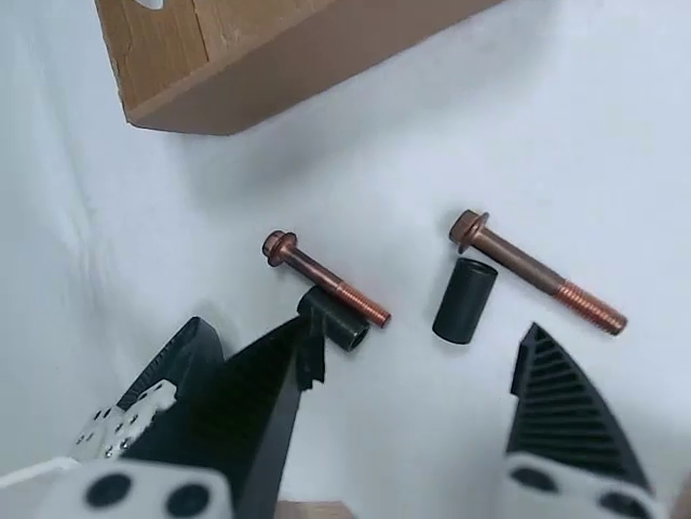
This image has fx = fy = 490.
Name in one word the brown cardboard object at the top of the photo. Box
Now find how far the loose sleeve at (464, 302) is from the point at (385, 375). roughly 6.1 cm
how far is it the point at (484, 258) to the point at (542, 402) roughly 11.4 cm
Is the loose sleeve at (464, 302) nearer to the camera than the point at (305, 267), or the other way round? the loose sleeve at (464, 302)
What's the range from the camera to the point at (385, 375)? roughly 23.5 cm
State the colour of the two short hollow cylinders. The two short hollow cylinders are black.
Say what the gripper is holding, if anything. The gripper is not holding anything.
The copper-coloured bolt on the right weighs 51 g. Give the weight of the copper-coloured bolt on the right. 51 g
